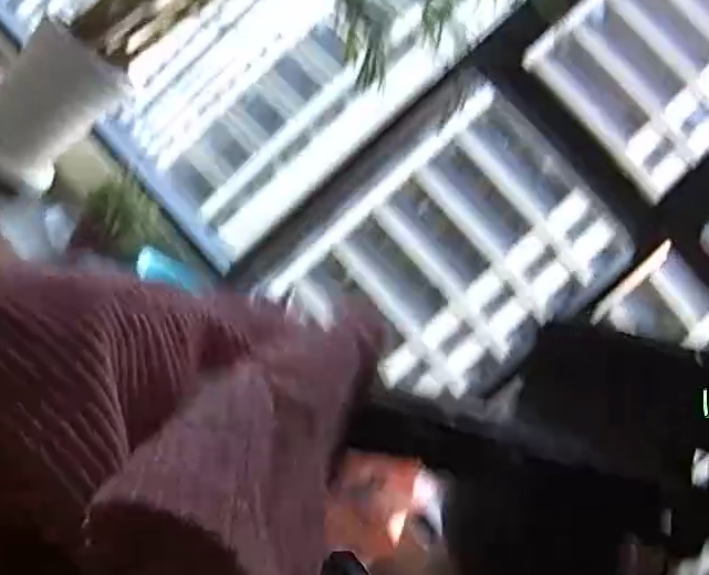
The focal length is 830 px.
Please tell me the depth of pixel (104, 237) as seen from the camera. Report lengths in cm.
About 205.4 cm
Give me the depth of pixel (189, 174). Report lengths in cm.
About 234.6 cm
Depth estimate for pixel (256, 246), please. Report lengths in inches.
About 90.0 in
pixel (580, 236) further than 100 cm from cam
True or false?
True
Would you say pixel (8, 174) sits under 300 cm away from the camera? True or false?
True
